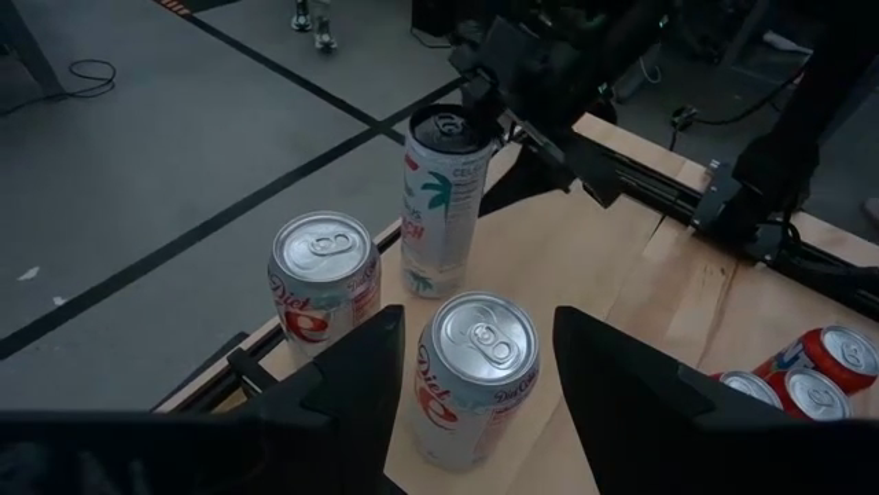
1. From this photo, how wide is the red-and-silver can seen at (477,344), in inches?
2.4 in
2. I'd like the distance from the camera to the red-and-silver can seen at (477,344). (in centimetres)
21.9 cm
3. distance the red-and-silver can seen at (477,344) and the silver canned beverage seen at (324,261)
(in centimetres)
9.4 cm
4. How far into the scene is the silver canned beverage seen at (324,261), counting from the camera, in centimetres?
24.2 cm
